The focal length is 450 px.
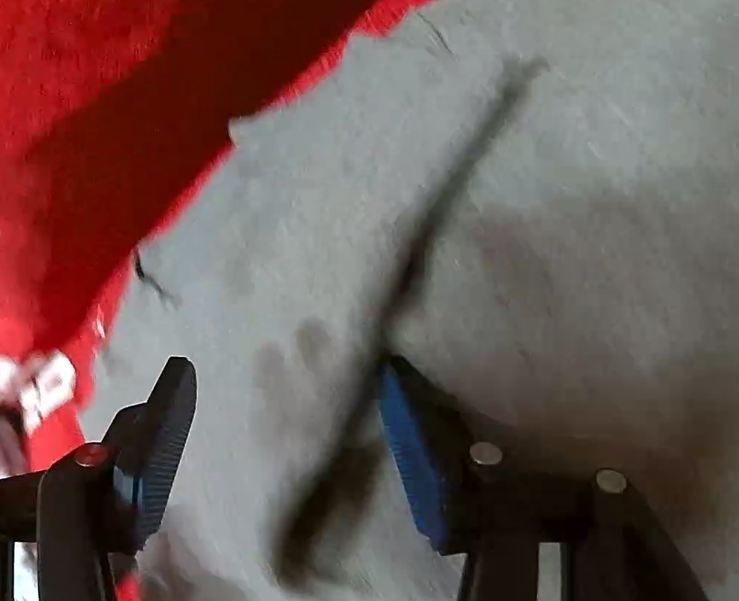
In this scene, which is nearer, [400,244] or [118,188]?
[400,244]

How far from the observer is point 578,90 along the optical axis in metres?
0.107

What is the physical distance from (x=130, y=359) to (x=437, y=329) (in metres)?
0.242

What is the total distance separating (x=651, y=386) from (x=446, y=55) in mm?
116

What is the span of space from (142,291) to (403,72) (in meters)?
0.228

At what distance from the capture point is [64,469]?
64 millimetres

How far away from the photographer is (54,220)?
0.232 metres

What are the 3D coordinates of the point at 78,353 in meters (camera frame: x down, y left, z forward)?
(0.071, 0.334, 0.443)

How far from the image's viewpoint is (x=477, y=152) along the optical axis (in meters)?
0.127

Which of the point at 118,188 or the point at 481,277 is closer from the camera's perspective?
the point at 481,277

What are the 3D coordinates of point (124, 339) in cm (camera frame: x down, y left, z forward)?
(3.2, 17.9, 29.7)

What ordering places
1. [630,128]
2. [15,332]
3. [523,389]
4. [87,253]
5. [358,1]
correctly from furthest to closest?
[15,332] > [87,253] > [358,1] > [523,389] > [630,128]

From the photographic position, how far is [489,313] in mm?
129

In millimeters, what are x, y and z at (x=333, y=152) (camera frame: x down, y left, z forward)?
(-56, 13, 164)

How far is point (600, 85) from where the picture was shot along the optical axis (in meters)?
0.103

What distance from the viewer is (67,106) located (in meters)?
0.154

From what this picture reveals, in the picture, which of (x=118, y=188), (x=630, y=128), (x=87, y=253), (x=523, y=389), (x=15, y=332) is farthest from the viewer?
(x=15, y=332)

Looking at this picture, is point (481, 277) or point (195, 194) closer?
point (481, 277)

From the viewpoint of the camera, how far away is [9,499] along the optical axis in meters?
0.057

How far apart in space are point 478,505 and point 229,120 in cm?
20.6

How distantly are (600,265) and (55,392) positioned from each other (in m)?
0.663

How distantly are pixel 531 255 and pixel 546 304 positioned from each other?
0.046 ft

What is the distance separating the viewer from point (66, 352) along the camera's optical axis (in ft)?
1.597
